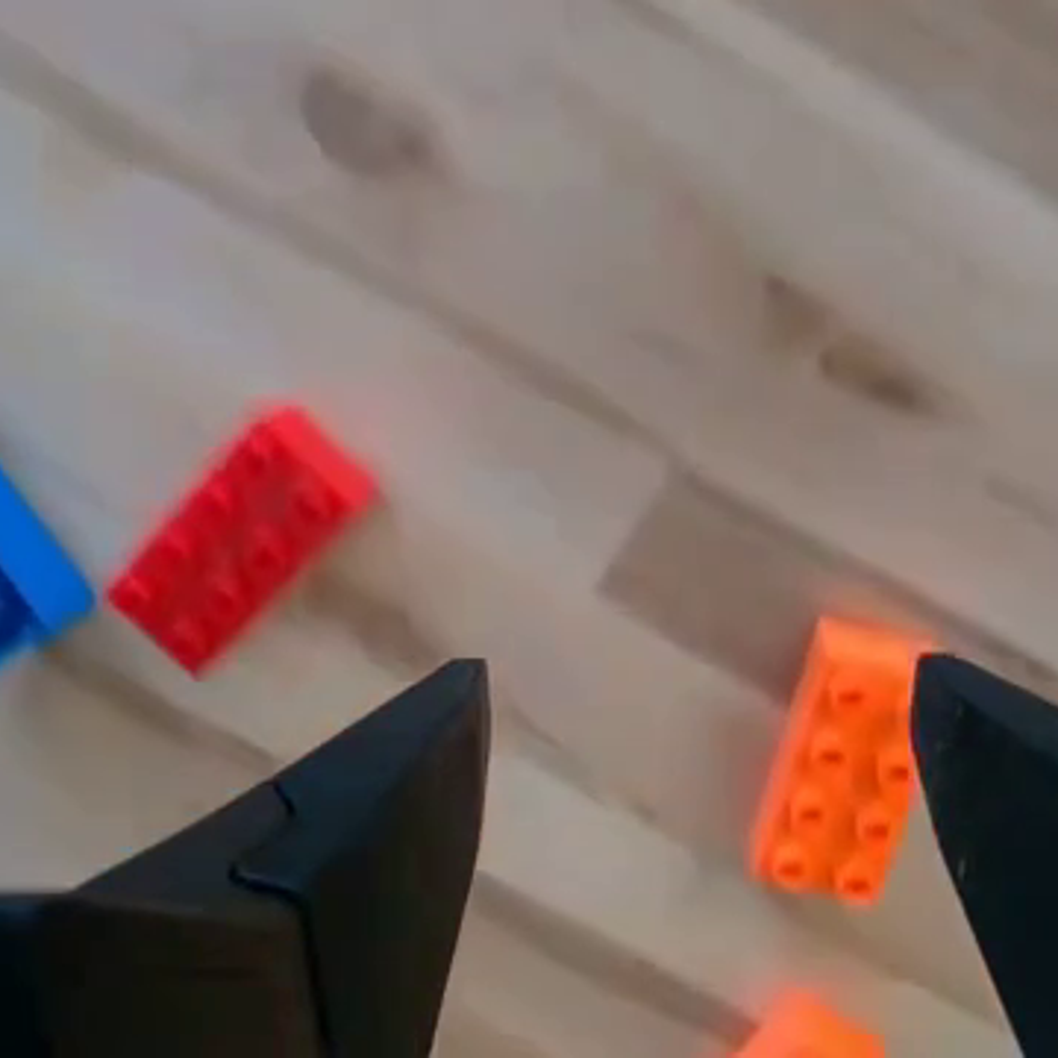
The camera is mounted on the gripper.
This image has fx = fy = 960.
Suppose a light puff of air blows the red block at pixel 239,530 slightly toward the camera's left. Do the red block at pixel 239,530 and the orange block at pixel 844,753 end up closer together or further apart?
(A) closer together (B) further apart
(B)
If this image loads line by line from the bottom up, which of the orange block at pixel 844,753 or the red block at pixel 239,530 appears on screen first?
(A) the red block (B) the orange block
(B)
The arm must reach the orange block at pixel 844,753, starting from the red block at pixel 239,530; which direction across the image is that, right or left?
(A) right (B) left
(A)
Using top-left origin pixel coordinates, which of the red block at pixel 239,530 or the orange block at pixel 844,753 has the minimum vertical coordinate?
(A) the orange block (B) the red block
(B)
